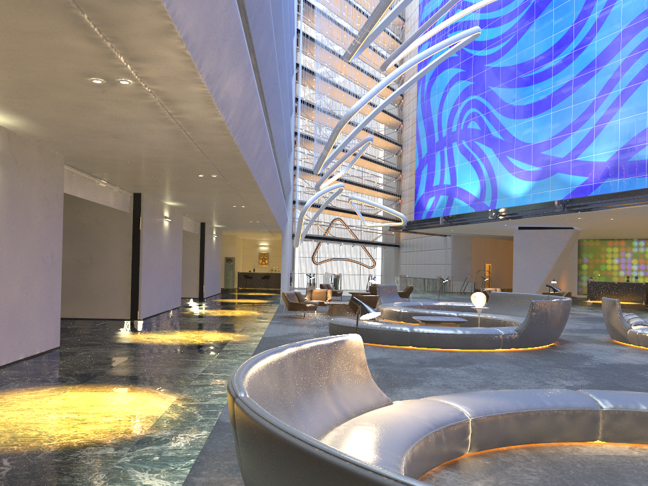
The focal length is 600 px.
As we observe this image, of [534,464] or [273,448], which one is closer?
[273,448]

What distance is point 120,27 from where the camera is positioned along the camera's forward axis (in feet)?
16.0

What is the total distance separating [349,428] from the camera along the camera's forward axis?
13.5 feet

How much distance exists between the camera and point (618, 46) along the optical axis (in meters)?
25.8

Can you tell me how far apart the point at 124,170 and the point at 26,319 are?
13.4 feet

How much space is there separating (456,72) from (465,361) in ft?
102

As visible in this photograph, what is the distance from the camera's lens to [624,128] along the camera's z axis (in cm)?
2521

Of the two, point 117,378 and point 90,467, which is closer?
point 90,467

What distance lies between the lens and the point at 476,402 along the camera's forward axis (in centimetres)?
507

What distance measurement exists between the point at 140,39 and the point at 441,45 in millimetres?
23154

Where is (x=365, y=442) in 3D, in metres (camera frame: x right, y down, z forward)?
(0.27, 1.28, 3.78)

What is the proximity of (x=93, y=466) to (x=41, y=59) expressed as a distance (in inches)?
148

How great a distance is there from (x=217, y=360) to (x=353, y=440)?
238 inches

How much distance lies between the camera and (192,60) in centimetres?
563

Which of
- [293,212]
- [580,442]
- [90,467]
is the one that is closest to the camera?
[90,467]

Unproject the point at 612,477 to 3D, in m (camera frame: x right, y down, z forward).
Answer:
(2.18, 1.78, 4.46)

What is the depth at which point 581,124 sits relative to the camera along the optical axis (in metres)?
27.6

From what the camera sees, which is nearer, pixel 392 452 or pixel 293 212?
pixel 392 452

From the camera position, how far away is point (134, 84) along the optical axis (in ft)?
21.0

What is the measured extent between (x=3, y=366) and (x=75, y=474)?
509 centimetres

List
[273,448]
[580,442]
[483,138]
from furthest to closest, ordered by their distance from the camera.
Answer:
[483,138], [580,442], [273,448]

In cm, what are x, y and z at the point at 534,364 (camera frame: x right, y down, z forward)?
(351, 203, 990)

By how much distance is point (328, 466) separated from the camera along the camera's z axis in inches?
68.7
